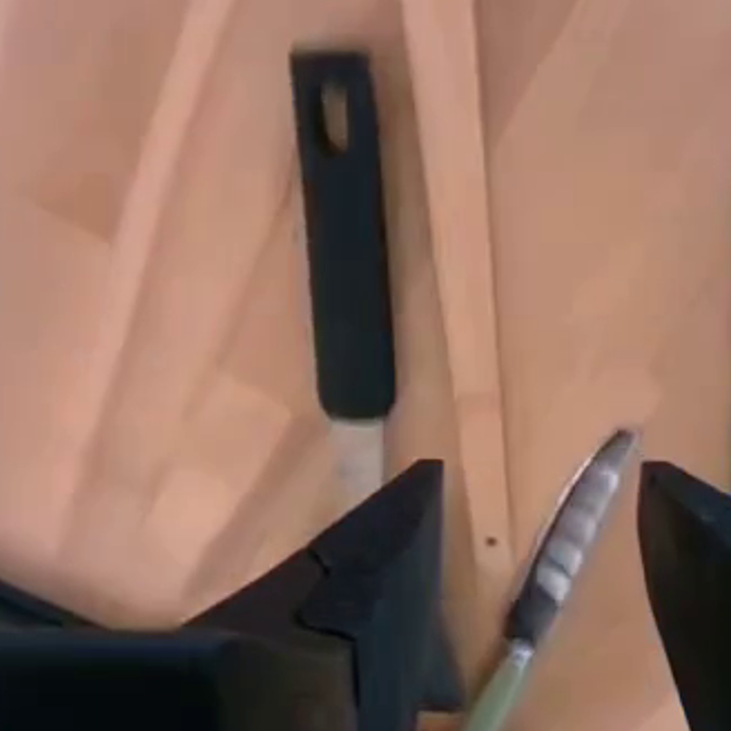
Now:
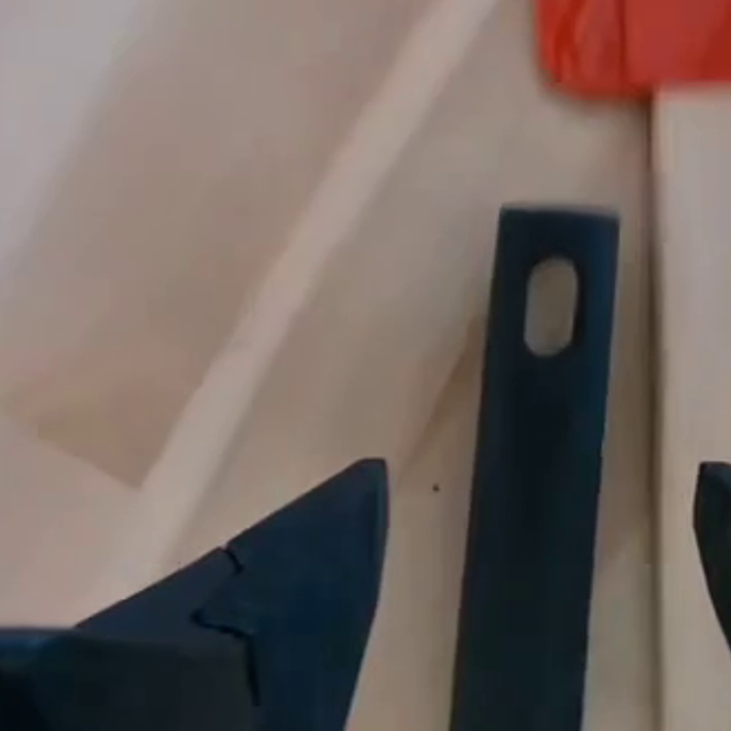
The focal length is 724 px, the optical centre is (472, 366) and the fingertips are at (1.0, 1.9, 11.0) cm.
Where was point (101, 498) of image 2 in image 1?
[88, 247]
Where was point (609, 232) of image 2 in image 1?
[363, 65]
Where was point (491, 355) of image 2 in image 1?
[302, 156]
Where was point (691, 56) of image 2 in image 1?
out of view
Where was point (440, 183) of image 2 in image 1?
[265, 19]
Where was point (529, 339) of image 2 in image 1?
[330, 135]
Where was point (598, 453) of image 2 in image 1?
[381, 215]
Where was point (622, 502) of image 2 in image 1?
[410, 244]
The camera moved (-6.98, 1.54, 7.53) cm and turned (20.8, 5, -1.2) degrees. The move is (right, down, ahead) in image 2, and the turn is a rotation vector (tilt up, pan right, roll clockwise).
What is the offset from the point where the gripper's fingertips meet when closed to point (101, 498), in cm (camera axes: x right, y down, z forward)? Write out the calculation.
Same point in image 1: (88, 247)
Lens distortion: small
Without the rotation = (88, 247) rotated by (-20.8, -5, 1.2) degrees = (0, 504)
Parallax in x = 0 - 101 = -101 px
Pixels from centre = 0 - 472 = -472 px
Depth = (focal length * move right - pixels from centre * move ahead) / parallax = (724 * (-6.98) - (-472) * 7.53) / (-101) = (-5053.52 - (-3554.16)) / (-101) = -1499.36 / (-101) = 14.8 cm
Right of the camera = (x - centre x) * depth / focal length = (101 - 472) * 14.8 / 724 = -7.6 cm
Down from the camera = (y - centre y) * depth / focal length = (498 - 366) * 14.8 / 724 = 2.7 cm
Offset = (right, down, depth) - fingertips = (-7.6, 2.7, 14.8) - (1.0, 1.9, 11.0) = (-8.6, 0.8, 3.8) cm
Is that point where the fingertips would close? no
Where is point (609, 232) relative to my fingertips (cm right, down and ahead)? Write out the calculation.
Same point in image 1: (363, 65)
Lens distortion: small
Without the rotation = (363, 65) rotated by (-20.8, -5, 1.2) degrees = (311, 339)
Parallax in x = 311 - 609 = -298 px
Pixels from centre = 311 - 472 = -161 px
Depth = (focal length * move right - pixels from centre * move ahead) / parallax = (724 * (-6.98) - (-161) * 7.53) / (-298) = (-5053.52 - (-1212.33)) / (-298) = -3841.19 / (-298) = 12.9 cm
Right of the camera = (x - centre x) * depth / focal length = (609 - 472) * 12.9 / 724 = 2.4 cm
Down from the camera = (y - centre y) * depth / focal length = (232 - 366) * 12.9 / 724 = -2.4 cm
Offset = (right, down, depth) - fingertips = (2.4, -2.4, 12.9) - (1.0, 1.9, 11.0) = (1.4, -4.3, 1.9) cm
Is that point where the fingertips would close? no
